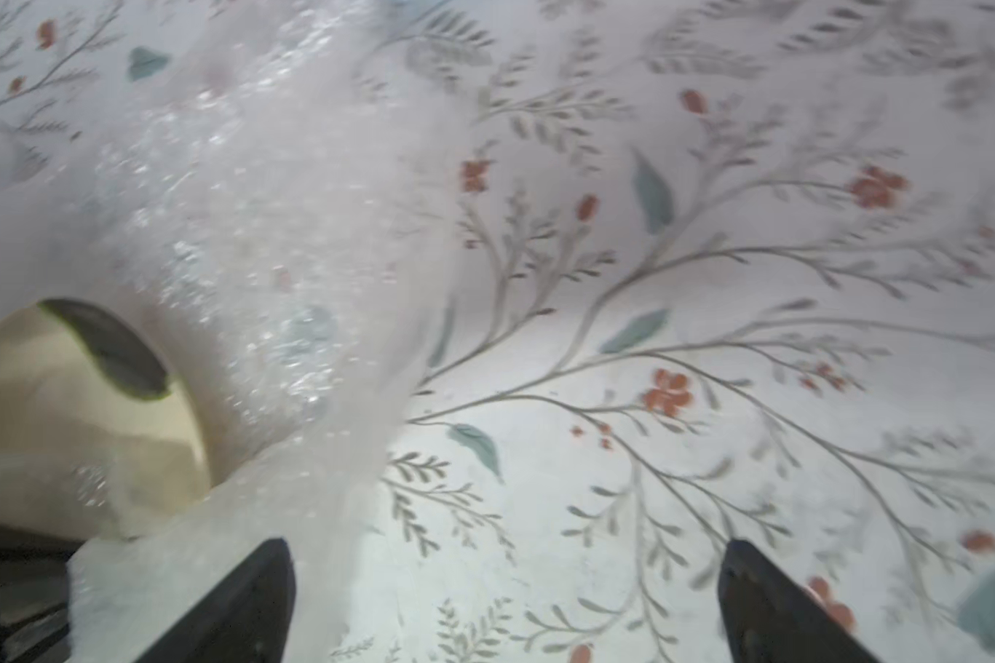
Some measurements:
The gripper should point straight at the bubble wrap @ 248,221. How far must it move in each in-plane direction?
Left by 12.3 centimetres, then up by 1.4 centimetres.

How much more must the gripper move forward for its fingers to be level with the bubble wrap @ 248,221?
15.5 centimetres.

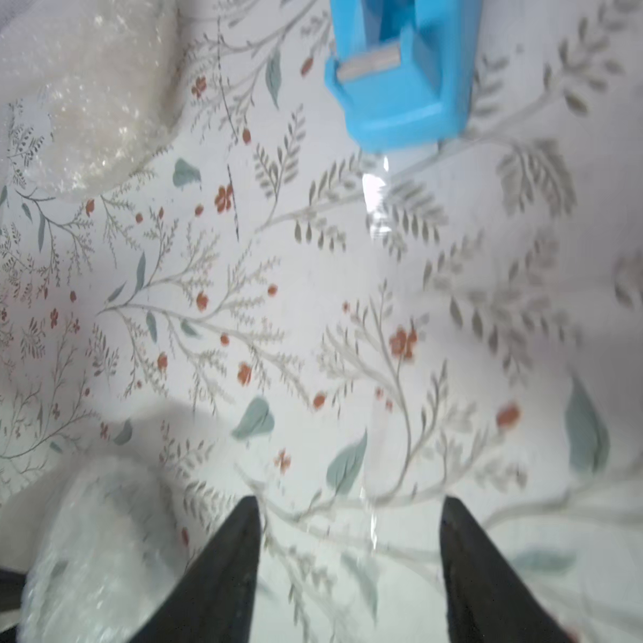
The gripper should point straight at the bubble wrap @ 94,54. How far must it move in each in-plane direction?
Left by 16.3 centimetres, then up by 12.4 centimetres.

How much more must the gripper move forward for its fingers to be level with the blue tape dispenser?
8.3 centimetres.

